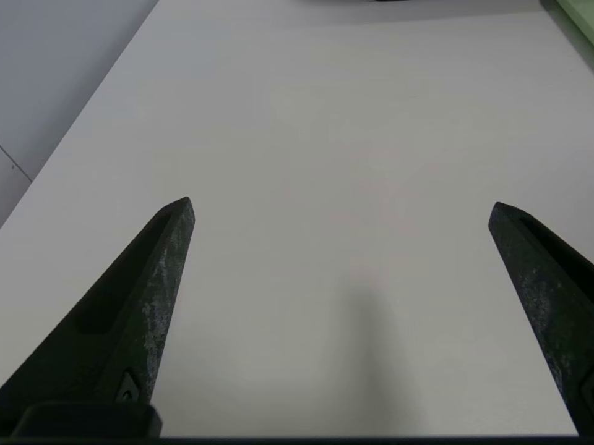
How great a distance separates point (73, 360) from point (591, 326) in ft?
0.32

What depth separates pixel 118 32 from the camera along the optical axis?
43.0cm

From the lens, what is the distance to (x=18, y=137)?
0.30m

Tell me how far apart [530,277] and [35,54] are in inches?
14.82

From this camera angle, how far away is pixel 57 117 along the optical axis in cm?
34.3

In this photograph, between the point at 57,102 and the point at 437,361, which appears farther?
the point at 57,102

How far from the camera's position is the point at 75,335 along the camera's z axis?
0.07 m

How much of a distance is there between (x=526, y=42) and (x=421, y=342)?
0.29m

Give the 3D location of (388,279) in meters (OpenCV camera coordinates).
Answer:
(0.047, 0.029, 0.203)

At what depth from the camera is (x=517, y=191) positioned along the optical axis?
23.0 centimetres

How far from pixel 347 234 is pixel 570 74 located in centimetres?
22.8

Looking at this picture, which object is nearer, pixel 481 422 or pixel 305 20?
pixel 481 422

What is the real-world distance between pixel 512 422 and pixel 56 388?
0.535 feet

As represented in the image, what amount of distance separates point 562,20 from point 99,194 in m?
0.41

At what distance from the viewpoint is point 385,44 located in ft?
1.18

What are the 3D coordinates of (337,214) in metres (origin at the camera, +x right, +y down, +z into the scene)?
(0.024, -0.005, 0.236)

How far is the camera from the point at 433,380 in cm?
16.9

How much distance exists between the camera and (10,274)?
0.24 meters

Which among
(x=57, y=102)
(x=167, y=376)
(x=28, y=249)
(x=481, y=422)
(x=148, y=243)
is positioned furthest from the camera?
(x=57, y=102)

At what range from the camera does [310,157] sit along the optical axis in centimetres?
27.1

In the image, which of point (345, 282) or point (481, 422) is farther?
point (345, 282)

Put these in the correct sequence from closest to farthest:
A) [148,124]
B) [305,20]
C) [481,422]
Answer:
[481,422] → [148,124] → [305,20]

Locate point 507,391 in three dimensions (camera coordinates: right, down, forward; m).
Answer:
(0.088, 0.071, 0.162)
